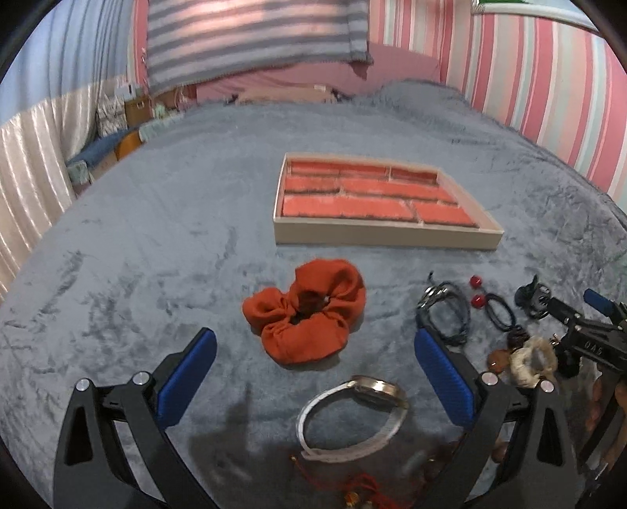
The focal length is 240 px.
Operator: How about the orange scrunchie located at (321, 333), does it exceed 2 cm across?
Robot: Yes
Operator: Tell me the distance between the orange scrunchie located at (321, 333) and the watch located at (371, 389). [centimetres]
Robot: 5.3
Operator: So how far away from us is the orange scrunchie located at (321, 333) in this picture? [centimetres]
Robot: 16.2
